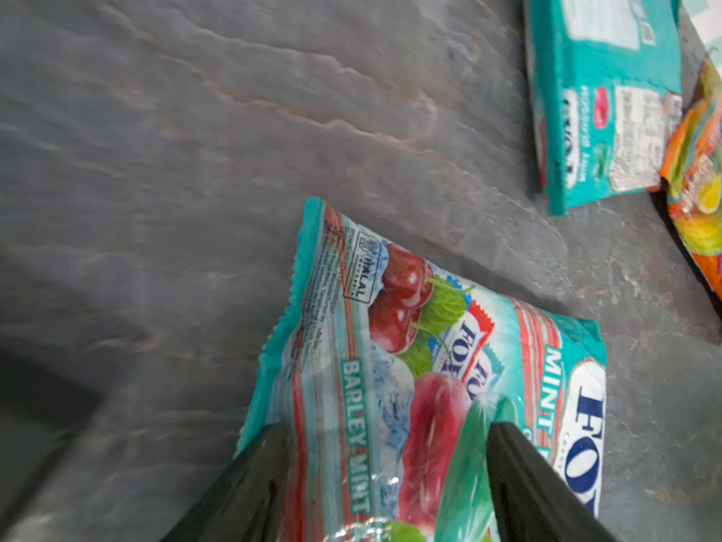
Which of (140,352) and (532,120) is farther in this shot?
(532,120)

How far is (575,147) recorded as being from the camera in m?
0.145

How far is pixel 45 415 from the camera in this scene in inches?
3.36

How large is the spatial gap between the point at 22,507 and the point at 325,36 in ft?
0.500

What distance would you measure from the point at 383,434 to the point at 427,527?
3.1cm

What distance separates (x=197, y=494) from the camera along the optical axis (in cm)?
9.8

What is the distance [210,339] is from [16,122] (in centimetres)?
6.9

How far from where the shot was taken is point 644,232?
0.205 m

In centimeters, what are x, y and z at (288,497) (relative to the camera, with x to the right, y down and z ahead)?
(-1.9, 5.6, 8.9)

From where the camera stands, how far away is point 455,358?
0.109m

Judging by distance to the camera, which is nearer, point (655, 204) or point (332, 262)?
point (332, 262)

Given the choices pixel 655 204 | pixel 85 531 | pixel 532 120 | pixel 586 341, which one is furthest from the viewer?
pixel 655 204

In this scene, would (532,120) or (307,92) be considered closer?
(307,92)

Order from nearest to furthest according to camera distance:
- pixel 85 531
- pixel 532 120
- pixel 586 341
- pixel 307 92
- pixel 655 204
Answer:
pixel 85 531, pixel 307 92, pixel 586 341, pixel 532 120, pixel 655 204

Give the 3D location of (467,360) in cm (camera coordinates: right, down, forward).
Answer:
(3.7, 2.8, 11.0)

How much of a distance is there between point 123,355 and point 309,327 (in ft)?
0.161

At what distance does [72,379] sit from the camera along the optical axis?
0.288 ft

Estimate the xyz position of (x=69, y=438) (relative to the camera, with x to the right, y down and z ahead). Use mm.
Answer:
(-72, 39, 87)

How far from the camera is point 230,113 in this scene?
0.345 feet

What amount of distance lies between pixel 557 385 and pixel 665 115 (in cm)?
17.8

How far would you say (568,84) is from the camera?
0.141 metres

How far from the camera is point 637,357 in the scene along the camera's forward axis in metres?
0.195

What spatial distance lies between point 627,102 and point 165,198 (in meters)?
0.211
